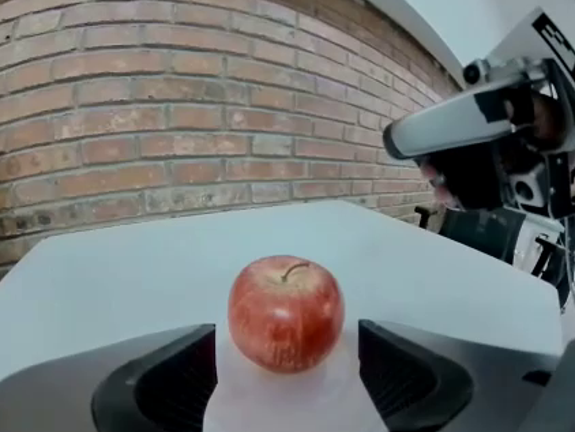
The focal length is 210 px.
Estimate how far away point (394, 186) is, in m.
0.800
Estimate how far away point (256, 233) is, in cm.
36.0
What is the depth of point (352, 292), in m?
0.224
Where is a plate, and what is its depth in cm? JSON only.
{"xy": [294, 417], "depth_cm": 10.3}
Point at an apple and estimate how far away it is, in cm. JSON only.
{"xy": [285, 314], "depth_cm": 9.6}
